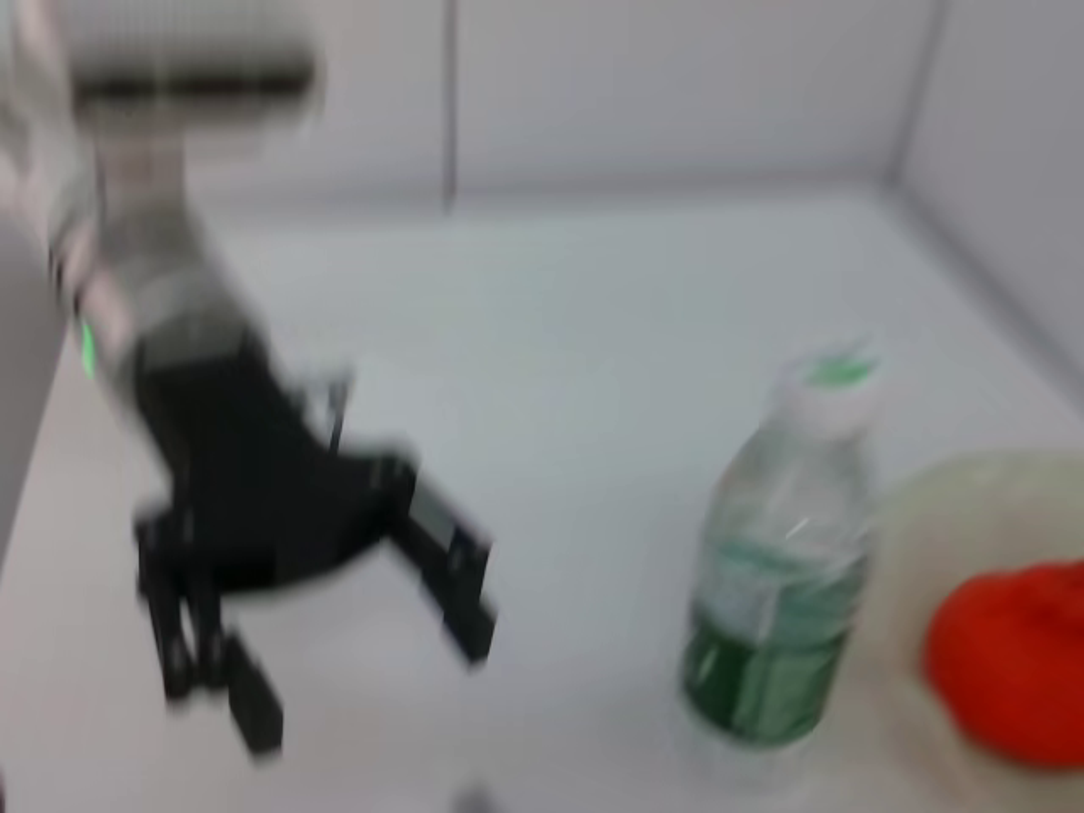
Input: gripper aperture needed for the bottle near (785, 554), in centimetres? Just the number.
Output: 5.6
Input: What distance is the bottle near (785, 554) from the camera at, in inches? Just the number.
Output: 13.4
